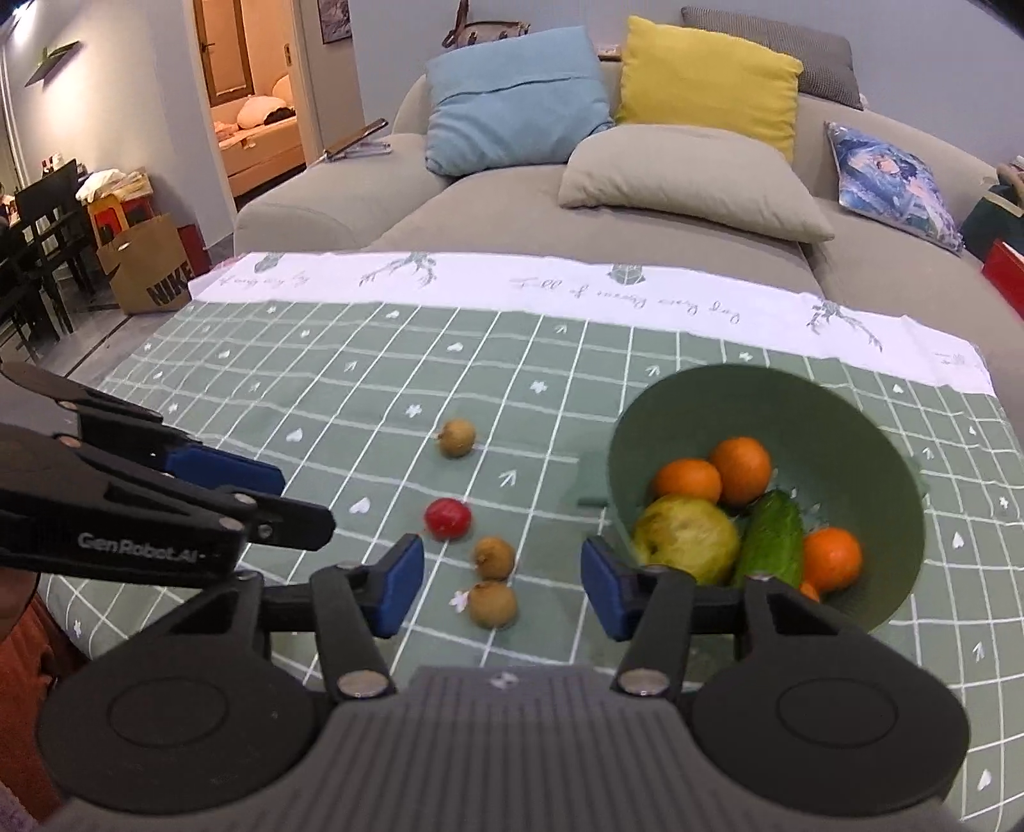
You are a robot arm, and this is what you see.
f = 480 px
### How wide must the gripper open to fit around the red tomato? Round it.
0.03 m.

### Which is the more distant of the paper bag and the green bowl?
The paper bag.

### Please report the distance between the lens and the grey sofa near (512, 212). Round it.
0.73 m.

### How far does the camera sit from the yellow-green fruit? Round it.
0.23 m.

